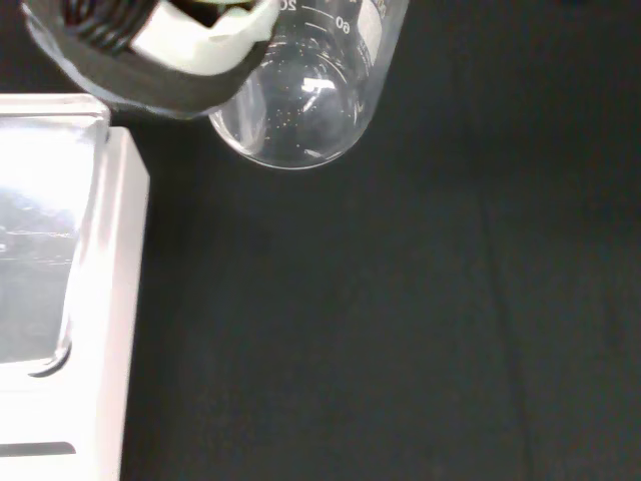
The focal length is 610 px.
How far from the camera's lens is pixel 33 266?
29.7 centimetres

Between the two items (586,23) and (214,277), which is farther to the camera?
(586,23)

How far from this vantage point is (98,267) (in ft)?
1.00

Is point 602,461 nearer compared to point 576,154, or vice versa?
point 602,461

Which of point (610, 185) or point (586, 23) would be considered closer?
point (610, 185)

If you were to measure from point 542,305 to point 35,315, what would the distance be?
0.935ft

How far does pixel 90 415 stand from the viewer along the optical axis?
27.8 cm

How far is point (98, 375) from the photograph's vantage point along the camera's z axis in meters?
0.29

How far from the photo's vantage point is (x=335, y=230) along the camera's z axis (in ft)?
1.30

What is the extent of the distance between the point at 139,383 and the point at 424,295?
0.17 meters

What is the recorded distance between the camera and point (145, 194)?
39.2cm

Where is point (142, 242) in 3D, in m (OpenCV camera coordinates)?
(-0.113, 0.000, 0.383)

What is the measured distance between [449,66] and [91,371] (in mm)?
332

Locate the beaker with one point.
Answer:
(310,90)

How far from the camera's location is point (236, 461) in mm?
330

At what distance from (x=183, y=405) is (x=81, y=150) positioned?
0.15 meters

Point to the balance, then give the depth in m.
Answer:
(69, 301), 0.285 m

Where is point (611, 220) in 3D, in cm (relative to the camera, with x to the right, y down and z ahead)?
(19.0, -1.4, 40.8)

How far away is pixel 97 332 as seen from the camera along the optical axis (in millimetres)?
294
